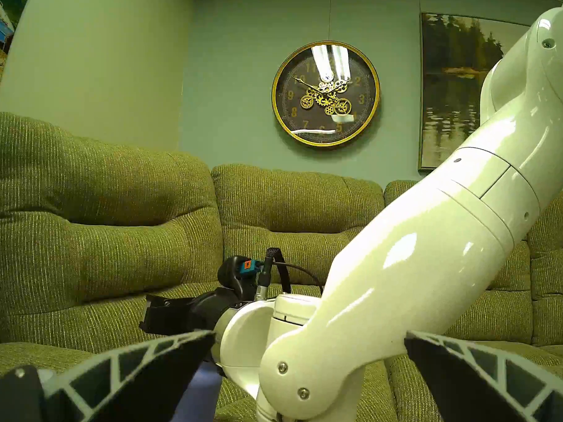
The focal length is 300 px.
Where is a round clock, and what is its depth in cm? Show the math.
Position in the image: (327, 90)
Edge pixels: (287, 132), (364, 55)
Size in pixels = √((364 - 287)² + (132 - 55)²) = 109 px
Actual size ≈ 58.6 cm
Depth = focal length × actual size / size in pixels = 300 × 58.6 / 109 = 161.3 cm
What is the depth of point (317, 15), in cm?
161.9
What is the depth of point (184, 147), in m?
1.812
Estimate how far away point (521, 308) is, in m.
1.092
